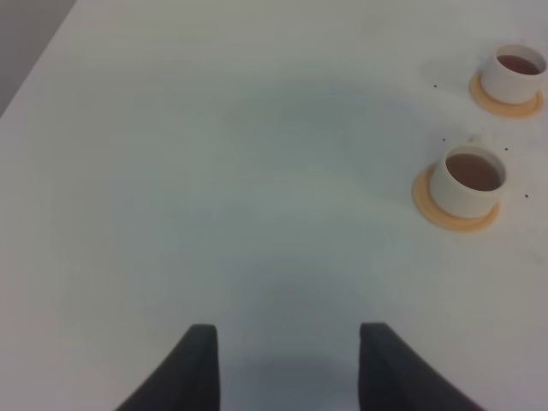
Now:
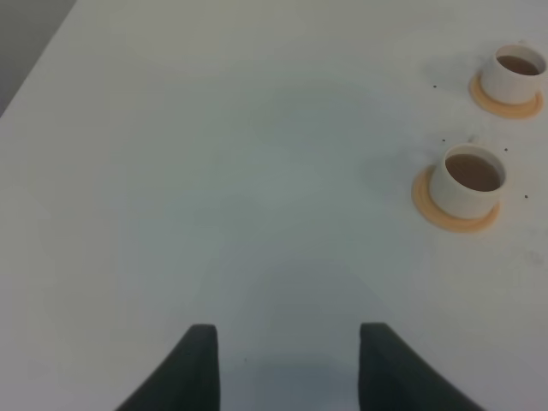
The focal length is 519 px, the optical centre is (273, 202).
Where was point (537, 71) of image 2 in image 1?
[537, 71]
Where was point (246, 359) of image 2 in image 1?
[246, 358]
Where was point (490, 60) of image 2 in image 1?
[490, 59]
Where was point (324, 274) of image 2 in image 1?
[324, 274]
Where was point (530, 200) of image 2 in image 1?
[530, 200]
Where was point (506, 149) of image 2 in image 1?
[506, 148]
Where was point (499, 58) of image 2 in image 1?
[500, 58]
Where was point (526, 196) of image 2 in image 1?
[526, 195]
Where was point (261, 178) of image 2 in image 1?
[261, 178]
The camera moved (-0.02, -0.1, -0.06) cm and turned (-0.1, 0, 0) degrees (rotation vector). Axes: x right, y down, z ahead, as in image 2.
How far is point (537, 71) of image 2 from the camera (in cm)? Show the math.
Same point in image 1: (537, 71)
Lens distortion: small
Without the rotation = (537, 71) rotated by (0.1, 0, 0) degrees = (537, 70)
Shift in y = 70 - 71 = -1 px, too small to triangulate
Estimated depth ≈ 50.6 cm
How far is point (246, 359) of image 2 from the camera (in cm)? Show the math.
Same point in image 1: (246, 358)
Lens distortion: small
Without the rotation = (246, 358) rotated by (0.1, 0, 0) degrees = (246, 357)
Shift in y = 357 - 359 = -2 px, too small to triangulate
Estimated depth ≈ 36.6 cm
